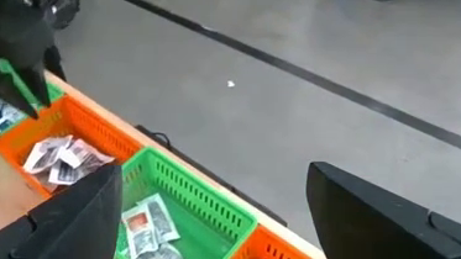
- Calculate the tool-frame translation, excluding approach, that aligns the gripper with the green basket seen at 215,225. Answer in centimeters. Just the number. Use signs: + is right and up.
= 2.3, -20.8
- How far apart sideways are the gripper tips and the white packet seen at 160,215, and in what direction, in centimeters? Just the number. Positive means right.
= -3.6
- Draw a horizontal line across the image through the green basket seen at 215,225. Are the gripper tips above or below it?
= above
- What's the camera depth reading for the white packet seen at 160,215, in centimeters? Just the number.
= 44.1
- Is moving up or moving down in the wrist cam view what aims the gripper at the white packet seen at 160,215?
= down
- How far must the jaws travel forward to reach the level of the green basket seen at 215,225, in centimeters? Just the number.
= 25.6
